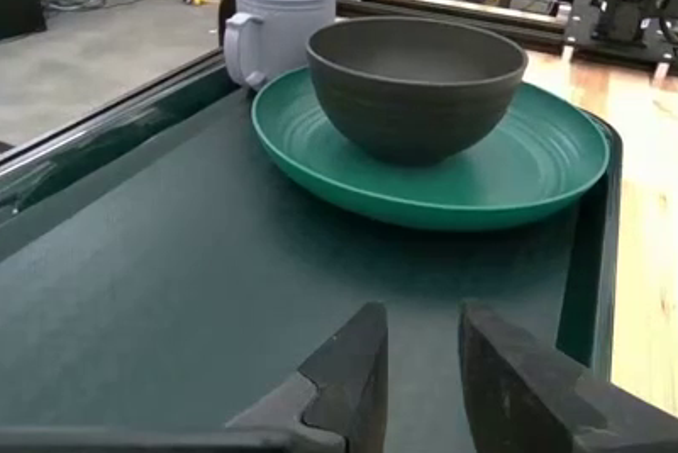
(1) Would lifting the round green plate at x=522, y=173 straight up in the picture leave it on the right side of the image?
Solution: yes
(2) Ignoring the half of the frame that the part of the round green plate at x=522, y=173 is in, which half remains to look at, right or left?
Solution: left
